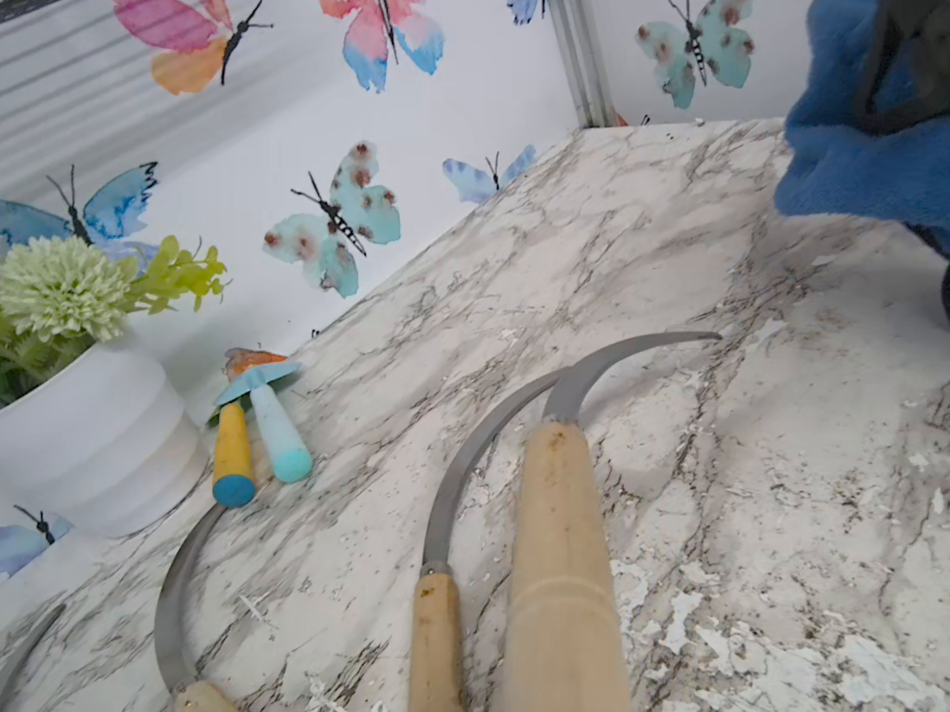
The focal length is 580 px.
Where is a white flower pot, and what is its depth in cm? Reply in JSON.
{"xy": [92, 452], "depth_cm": 36.4}
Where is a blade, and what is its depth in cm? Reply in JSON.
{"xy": [178, 671], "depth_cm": 30.2}
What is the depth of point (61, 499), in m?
0.364
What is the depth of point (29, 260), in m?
0.327
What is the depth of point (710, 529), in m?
0.267
